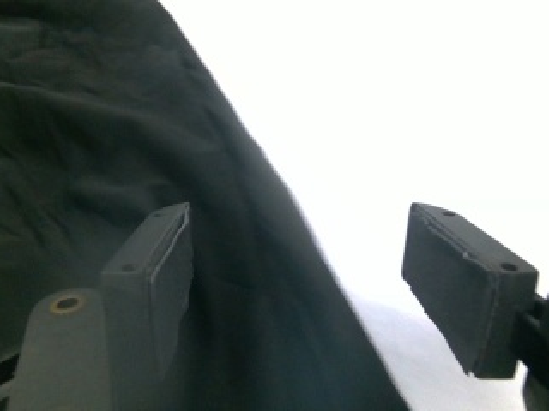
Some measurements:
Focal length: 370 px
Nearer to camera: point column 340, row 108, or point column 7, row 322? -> point column 7, row 322
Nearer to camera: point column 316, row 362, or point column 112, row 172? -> point column 316, row 362
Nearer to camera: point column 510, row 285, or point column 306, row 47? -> point column 510, row 285
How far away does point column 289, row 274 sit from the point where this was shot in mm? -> about 150 mm
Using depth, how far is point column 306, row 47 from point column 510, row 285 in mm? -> about 199 mm
